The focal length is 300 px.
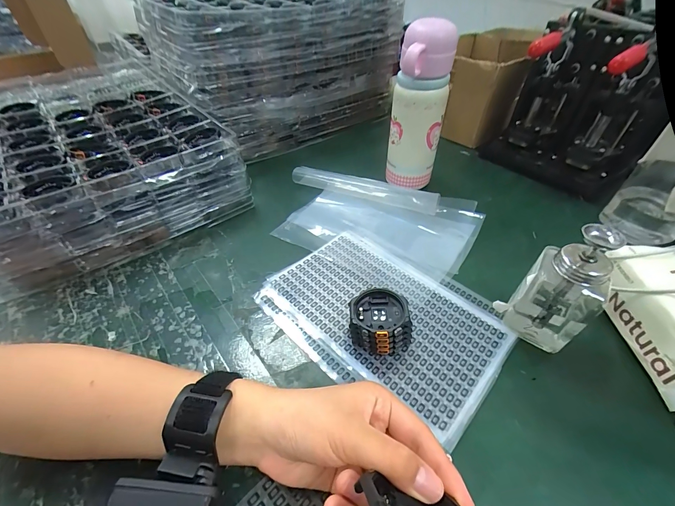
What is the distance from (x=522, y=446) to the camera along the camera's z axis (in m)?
0.233

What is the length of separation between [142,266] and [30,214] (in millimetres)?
110

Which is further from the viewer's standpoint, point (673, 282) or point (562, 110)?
point (562, 110)

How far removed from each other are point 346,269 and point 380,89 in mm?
514

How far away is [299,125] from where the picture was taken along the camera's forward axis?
0.601 meters

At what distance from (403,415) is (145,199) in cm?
35.5

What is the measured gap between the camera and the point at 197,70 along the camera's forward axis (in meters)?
0.474

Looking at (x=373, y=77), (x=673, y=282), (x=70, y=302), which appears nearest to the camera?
(x=673, y=282)

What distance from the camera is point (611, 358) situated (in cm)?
28.7

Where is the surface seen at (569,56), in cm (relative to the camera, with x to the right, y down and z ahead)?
(36.0, -30.5, 46.8)

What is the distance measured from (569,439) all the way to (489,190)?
0.361 m

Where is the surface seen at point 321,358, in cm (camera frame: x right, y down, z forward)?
(-1.5, 9.9, 28.1)

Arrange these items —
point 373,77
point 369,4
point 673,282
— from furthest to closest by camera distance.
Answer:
1. point 373,77
2. point 369,4
3. point 673,282

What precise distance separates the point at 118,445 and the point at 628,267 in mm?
457

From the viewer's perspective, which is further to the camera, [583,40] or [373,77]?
[373,77]

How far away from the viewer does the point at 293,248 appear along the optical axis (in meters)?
0.388

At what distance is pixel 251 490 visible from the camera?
210 millimetres

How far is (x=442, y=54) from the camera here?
366mm

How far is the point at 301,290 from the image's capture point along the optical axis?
33.2 centimetres

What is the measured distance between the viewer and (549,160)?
52.5 cm

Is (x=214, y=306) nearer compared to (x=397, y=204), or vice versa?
(x=214, y=306)

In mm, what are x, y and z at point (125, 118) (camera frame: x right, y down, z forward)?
(-331, -210, 469)

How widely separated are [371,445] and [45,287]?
1.294ft
